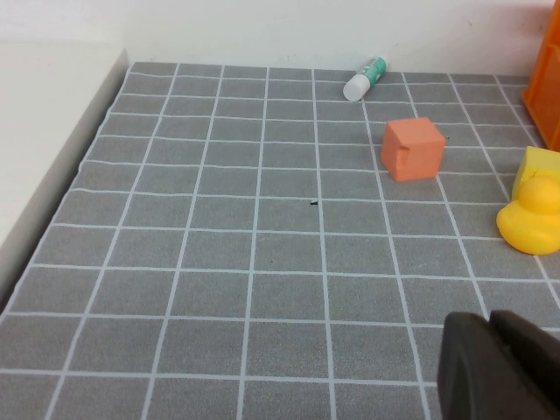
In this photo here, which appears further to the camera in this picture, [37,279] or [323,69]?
[323,69]

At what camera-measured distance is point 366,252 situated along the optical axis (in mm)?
383

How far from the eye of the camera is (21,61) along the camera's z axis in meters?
0.59

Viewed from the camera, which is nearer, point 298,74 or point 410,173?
point 410,173

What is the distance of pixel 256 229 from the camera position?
1.314ft

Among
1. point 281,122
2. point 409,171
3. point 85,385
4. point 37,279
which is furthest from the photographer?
point 281,122

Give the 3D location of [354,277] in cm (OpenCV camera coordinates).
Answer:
(5.4, 4.2, 36.4)

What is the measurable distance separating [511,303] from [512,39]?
367mm

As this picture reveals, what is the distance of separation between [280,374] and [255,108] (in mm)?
315

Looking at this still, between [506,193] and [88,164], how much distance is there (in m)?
0.35

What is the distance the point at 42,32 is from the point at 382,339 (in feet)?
1.74

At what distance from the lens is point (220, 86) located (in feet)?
1.90

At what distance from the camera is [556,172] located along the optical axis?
39.0 centimetres

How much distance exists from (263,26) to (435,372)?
429mm

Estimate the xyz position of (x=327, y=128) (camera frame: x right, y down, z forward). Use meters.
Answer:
(0.050, -0.087, 0.517)

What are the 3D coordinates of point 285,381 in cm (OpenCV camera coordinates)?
(0.5, 9.4, 30.1)

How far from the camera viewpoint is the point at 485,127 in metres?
0.52

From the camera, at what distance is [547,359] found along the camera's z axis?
0.293 feet

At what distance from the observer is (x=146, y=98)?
55.7cm

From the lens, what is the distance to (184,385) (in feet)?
0.98

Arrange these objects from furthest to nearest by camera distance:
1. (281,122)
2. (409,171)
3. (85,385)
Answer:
(281,122), (409,171), (85,385)

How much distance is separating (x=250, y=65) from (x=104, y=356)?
0.41m

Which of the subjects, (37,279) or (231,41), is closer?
(37,279)
